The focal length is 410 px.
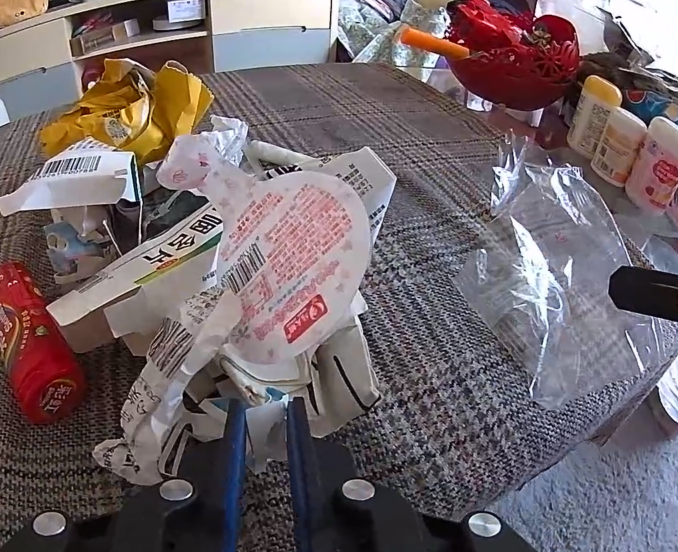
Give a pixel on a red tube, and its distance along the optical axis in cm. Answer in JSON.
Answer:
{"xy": [30, 339], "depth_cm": 13.8}

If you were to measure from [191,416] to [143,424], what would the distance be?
0.66 inches

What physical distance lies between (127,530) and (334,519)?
1.53 inches

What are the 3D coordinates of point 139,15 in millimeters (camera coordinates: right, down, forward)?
(-692, -1006, 1186)

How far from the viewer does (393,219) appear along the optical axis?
10.65 inches

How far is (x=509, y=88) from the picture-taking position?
1.534 feet

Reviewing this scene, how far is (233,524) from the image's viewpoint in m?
0.07

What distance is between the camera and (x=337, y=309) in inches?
4.75

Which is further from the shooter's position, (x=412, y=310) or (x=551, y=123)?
(x=551, y=123)

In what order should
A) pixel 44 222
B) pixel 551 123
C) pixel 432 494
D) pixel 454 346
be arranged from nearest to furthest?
pixel 432 494 → pixel 454 346 → pixel 44 222 → pixel 551 123

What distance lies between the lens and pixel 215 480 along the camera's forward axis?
76mm

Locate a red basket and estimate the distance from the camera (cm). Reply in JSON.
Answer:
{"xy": [521, 64], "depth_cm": 43.1}

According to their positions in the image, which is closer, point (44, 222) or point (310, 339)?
point (310, 339)

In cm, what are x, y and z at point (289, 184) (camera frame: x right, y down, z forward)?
(-1.7, -3.3, 14.5)

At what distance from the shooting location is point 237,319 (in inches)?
5.19

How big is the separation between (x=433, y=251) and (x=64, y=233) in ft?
0.68

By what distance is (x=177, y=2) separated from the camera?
3.705ft

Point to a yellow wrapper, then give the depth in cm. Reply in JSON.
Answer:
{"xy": [134, 111], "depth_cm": 21.3}

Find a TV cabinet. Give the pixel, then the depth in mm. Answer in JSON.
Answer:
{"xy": [149, 38], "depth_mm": 1202}

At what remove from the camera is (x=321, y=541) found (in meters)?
0.06

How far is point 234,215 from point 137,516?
0.386 ft
